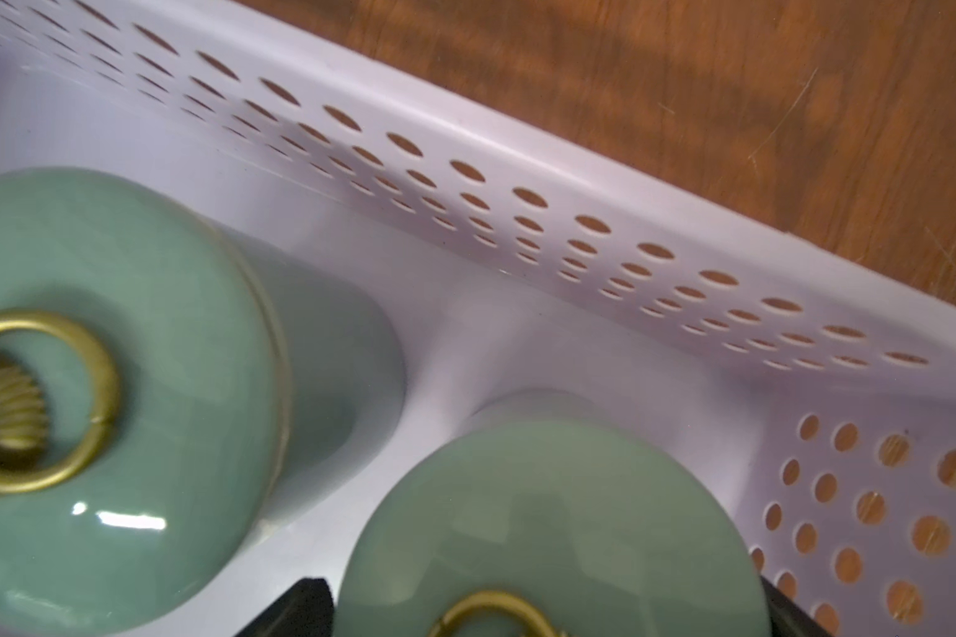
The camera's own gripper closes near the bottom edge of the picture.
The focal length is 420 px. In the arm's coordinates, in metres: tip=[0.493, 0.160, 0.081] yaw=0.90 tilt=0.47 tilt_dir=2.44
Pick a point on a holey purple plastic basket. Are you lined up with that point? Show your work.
Holey purple plastic basket: at (896, 440)
Spot straight below the gripper: (537, 604)
Error right in the picture ≈ 0.091 m
Error up in the picture ≈ 0.034 m
Picture right, in the arm's axes = (cos(yaw), sin(yaw)) = (cos(0.90), sin(0.90)) = (0.622, 0.783)
Picture up, in the arm's axes = (-sin(yaw), cos(yaw)) = (-0.783, 0.622)
Move = error right · picture right + error up · picture up = 0.091 · (0.622, 0.783) + 0.034 · (-0.783, 0.622) = (0.030, 0.092) m
Goal = tip + move = (0.493, 0.160) + (0.030, 0.092) = (0.523, 0.252) m
Distance to move = √(0.030² + 0.092²) = 0.097 m
Lined up (within 0.02 m)? 0.097 ≥ 0.02, so no
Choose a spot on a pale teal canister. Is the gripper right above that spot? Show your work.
Pale teal canister: at (256, 354)
Spot straight below the gripper: (537, 604)
Error right in the picture ≈ -0.049 m
Error up in the picture ≈ 0.053 m
Picture right, in the arm's axes = (cos(yaw), sin(yaw)) = (cos(0.90), sin(0.90)) = (0.622, 0.783)
Picture up, in the arm's axes = (-sin(yaw), cos(yaw)) = (-0.783, 0.622)
Move = error right · picture right + error up · picture up = -0.049 · (0.622, 0.783) + 0.053 · (-0.783, 0.622) = (-0.072, -0.005) m
Goal = tip + move = (0.493, 0.160) + (-0.072, -0.005) = (0.421, 0.155) m
Distance to move = √((-0.072)² + (-0.005)²) = 0.072 m
Lined up (within 0.02 m)? 0.072 ≥ 0.02, so no
